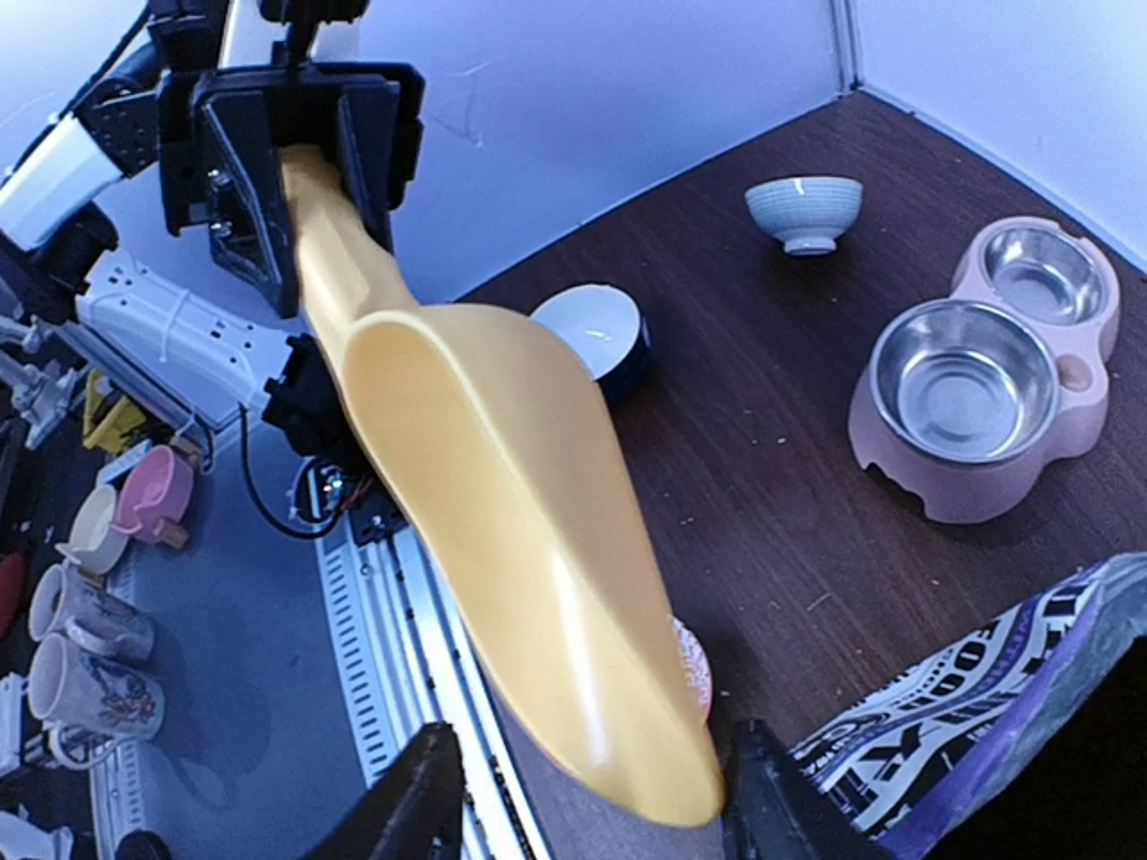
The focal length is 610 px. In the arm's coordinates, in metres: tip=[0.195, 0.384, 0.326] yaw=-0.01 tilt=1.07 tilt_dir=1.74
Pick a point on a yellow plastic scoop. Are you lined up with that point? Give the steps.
Yellow plastic scoop: at (479, 420)
Going straight down, the gripper lands at: (600, 753)
Offset right in the image ≈ -0.008 m
Offset up in the image ≈ 0.050 m
Image right, in the arm's axes = (cos(yaw), sin(yaw)) = (cos(-0.01), sin(-0.01)) = (1.000, -0.010)
Image up, in the arm's axes = (-sin(yaw), cos(yaw)) = (0.010, 1.000)
Move = offset right × image right + offset up × image up = -0.008 × (1.000, -0.010) + 0.050 × (0.010, 1.000) = (-0.007, 0.050) m
New position = tip + move = (0.195, 0.384) + (-0.007, 0.050) = (0.188, 0.434) m
Distance to move = √((-0.007)² + 0.050²) = 0.050 m
Lined up (within 0.02 m)? 0.050 ≥ 0.02, so no
